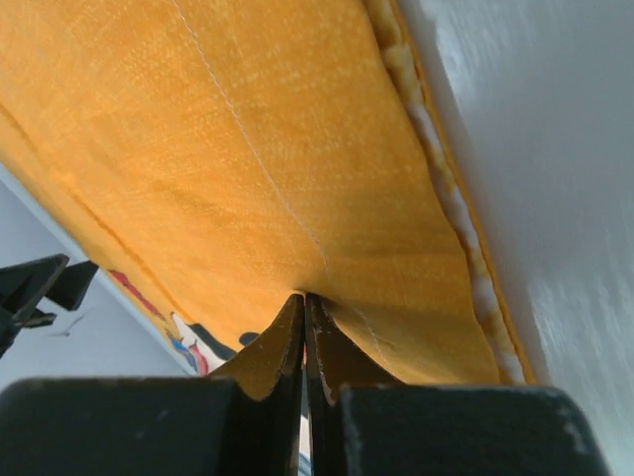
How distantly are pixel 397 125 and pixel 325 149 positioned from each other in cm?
2.0

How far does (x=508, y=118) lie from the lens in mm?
57

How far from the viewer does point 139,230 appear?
24.3 centimetres

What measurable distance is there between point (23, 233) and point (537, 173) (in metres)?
0.906

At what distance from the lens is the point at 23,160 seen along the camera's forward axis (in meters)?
0.356

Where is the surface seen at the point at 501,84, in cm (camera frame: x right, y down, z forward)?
(2.5, -2.1, 5.5)

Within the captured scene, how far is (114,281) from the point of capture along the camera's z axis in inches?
21.31

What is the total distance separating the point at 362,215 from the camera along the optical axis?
92 mm

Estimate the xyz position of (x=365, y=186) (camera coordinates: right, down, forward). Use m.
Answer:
(0.010, -0.011, 0.086)

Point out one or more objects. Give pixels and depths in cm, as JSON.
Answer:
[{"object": "placemat", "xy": [223, 128], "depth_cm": 10.7}]

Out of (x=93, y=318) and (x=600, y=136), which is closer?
(x=600, y=136)

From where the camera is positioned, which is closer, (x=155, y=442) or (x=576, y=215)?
(x=155, y=442)

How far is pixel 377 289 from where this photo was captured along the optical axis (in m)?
0.109

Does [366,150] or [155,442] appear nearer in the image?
[155,442]

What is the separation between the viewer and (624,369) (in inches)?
2.98

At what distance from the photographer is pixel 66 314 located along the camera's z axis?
79.8 centimetres

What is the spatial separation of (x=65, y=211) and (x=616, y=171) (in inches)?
17.66

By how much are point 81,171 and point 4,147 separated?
21.9 centimetres
